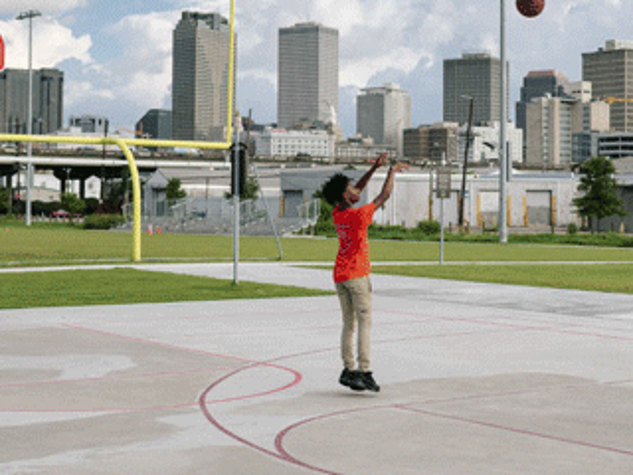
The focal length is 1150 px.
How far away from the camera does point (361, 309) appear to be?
1161 centimetres

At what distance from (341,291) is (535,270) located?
22.3 meters

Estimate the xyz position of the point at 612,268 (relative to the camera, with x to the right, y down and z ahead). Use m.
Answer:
(9.12, 0.98, 35.06)

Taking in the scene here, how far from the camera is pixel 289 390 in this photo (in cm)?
1191

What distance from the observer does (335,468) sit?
8.38 meters

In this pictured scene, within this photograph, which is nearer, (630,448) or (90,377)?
(630,448)

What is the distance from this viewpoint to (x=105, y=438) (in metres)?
9.58

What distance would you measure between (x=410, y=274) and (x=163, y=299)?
31.1 ft

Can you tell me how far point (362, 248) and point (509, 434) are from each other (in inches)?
111

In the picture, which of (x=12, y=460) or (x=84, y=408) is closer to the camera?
(x=12, y=460)

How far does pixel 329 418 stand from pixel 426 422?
0.86 meters

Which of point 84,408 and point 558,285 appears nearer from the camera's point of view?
point 84,408

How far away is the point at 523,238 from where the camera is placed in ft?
218

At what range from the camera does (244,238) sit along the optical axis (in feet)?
222

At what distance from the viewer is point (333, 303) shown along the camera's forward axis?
72.4 ft

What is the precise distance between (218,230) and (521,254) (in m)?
36.6

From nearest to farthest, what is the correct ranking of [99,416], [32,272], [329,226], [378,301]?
[99,416] → [378,301] → [32,272] → [329,226]

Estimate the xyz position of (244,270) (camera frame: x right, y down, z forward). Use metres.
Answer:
(-2.01, 0.91, 33.37)

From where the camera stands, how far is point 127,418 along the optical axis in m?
10.5

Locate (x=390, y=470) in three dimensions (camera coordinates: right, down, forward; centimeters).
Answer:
(53, 164, 828)

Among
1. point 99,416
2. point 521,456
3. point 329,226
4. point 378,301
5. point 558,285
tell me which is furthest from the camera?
point 329,226

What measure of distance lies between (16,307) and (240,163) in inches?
244

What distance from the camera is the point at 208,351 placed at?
49.6ft
